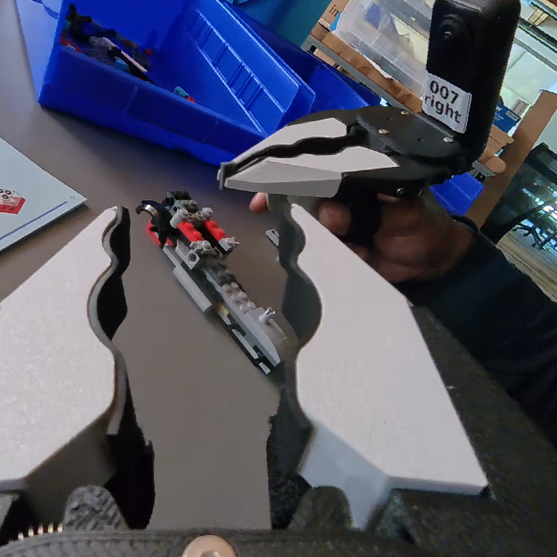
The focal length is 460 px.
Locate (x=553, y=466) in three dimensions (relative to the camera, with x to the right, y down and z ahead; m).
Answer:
(0.037, 0.026, 0.073)

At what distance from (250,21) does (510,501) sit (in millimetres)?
663

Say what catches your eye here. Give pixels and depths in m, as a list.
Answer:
- blue parts bin (111,9): 0.508 m
- lego model (211,273): 0.264 m

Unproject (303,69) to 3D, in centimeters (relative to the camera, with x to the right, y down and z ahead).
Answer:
(2.8, -32.2, 69.6)

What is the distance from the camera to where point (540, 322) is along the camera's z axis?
1.293 ft

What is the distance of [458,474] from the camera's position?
69 millimetres

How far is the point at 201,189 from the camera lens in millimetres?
380

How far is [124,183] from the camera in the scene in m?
0.31

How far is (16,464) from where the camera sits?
0.06 m

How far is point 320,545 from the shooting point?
55 millimetres

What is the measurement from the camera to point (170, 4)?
54.1cm

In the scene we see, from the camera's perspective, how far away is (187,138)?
0.37m
